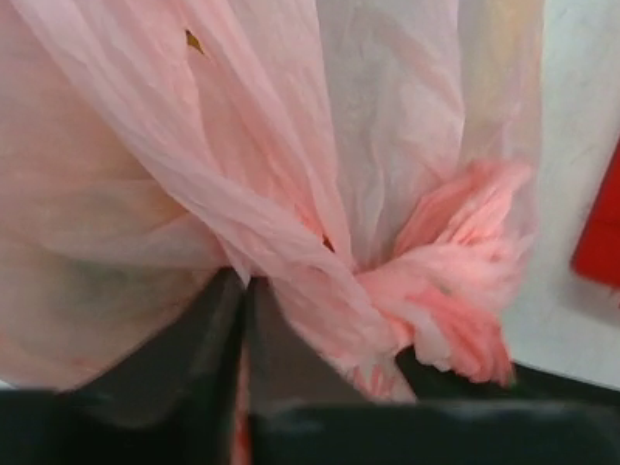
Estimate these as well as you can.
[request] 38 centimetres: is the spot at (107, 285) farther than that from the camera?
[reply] no
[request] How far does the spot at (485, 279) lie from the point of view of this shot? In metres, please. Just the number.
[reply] 0.195
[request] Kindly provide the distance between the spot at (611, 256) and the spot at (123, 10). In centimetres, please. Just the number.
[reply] 38.8
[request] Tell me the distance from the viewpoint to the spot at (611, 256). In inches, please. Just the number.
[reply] 16.9
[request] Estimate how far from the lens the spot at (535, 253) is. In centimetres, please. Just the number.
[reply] 44.4
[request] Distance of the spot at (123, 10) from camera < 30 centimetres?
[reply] yes
